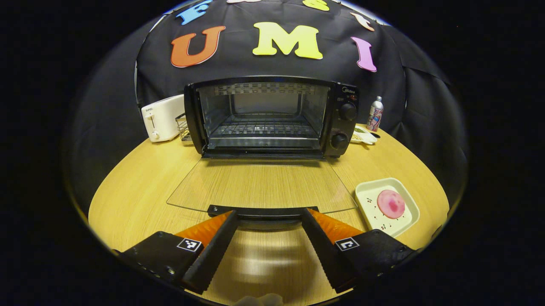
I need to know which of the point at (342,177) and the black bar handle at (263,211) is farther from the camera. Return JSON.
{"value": "point at (342,177)"}
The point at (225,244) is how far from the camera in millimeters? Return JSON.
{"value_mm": 90}
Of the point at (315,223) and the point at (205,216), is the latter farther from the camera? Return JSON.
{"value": true}
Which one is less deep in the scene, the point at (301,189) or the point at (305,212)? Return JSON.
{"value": "point at (305,212)"}
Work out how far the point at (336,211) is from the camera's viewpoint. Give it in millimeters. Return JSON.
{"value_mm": 182}
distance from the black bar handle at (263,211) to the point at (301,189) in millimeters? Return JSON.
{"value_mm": 95}
